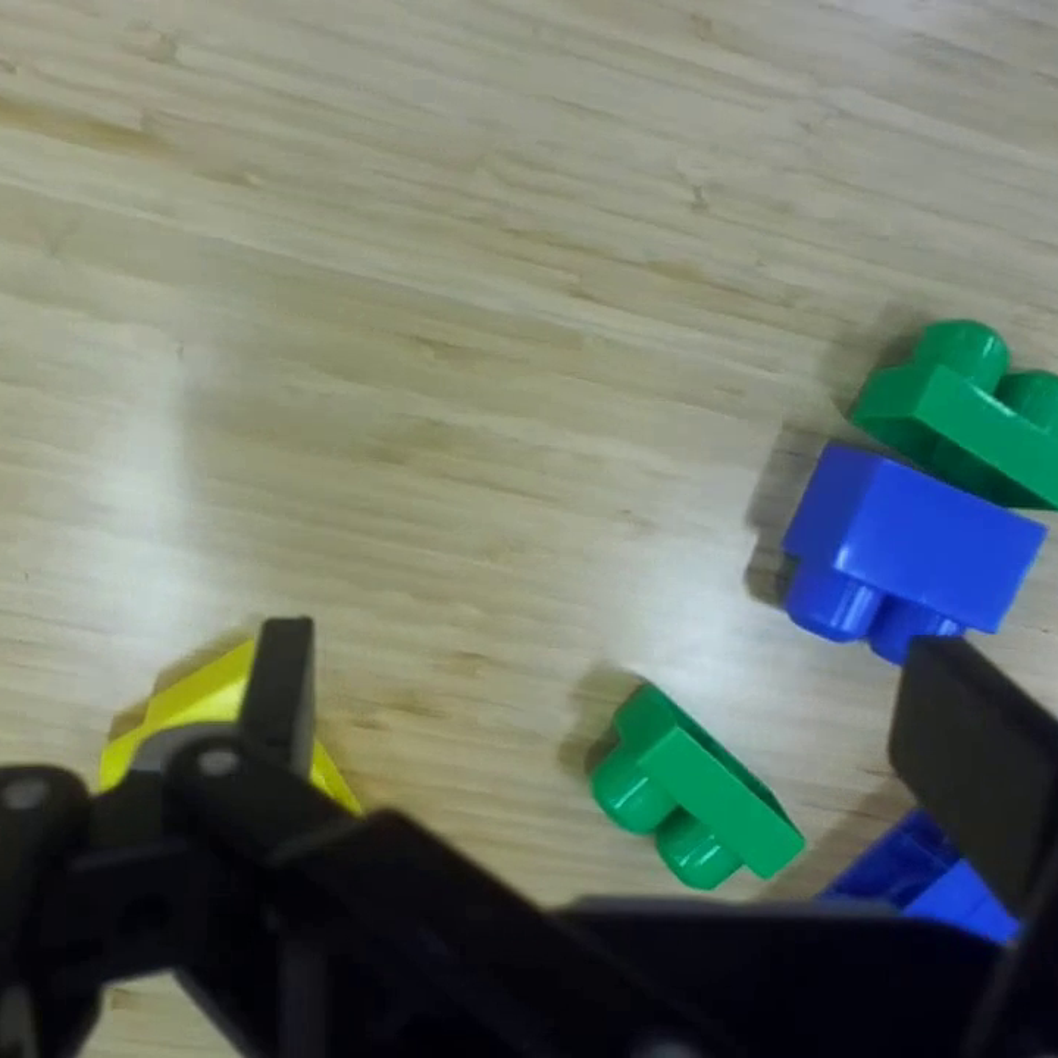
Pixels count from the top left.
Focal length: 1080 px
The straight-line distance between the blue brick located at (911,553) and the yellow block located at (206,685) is 21.5 centimeters.
